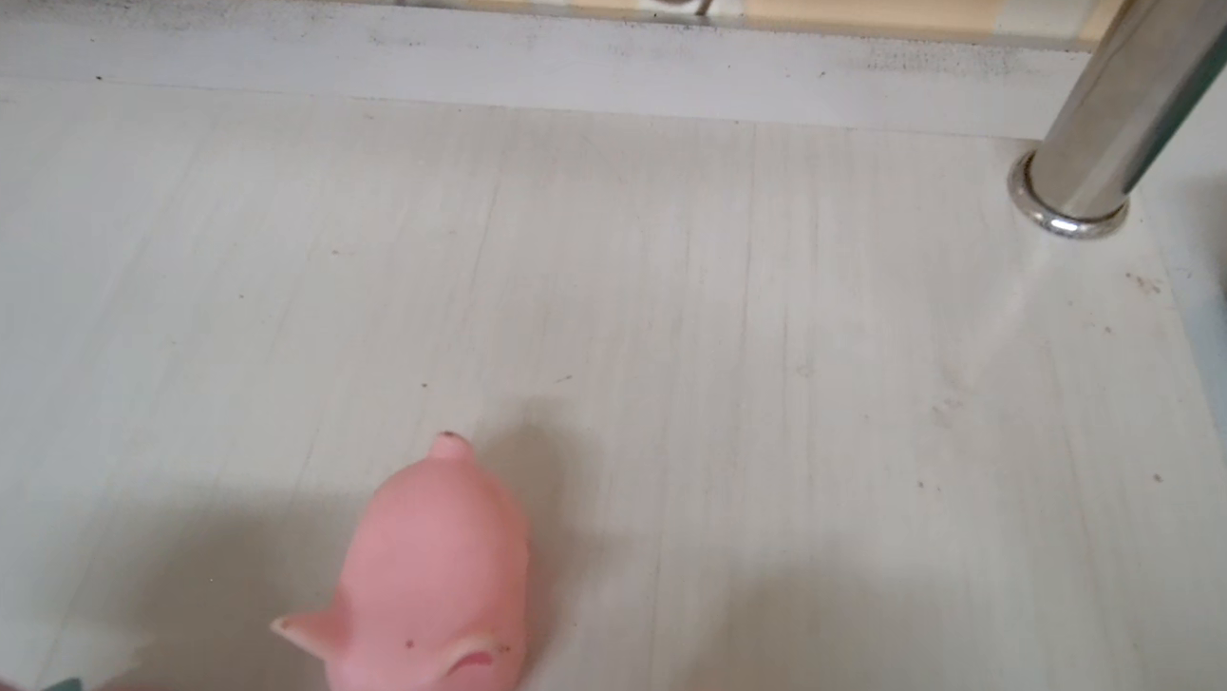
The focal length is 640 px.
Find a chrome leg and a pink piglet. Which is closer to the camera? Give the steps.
Chrome leg: at (1138, 73), depth: about 14.3 cm
Pink piglet: at (434, 628), depth: about 9.9 cm
Comparison: 9.9 < 14.3
Answer: pink piglet
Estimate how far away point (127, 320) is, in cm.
16.3
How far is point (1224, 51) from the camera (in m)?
0.134
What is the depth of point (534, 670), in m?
0.127
